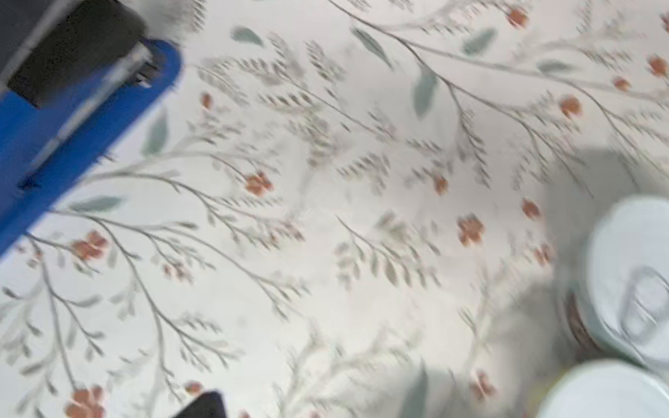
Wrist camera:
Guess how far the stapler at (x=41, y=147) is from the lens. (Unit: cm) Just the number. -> 31.8
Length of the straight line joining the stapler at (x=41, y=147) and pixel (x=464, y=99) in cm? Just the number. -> 23.5
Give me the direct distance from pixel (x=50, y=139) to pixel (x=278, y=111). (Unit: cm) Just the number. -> 11.5
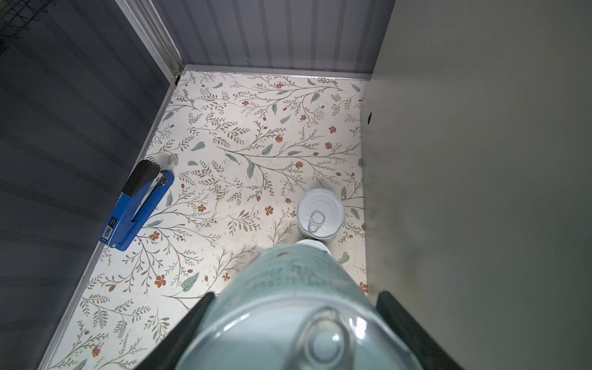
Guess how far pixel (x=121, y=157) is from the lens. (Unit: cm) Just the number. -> 45.6
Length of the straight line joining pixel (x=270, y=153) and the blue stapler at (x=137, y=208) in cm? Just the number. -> 25.8
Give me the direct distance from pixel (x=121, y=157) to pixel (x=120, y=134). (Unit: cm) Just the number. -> 4.5
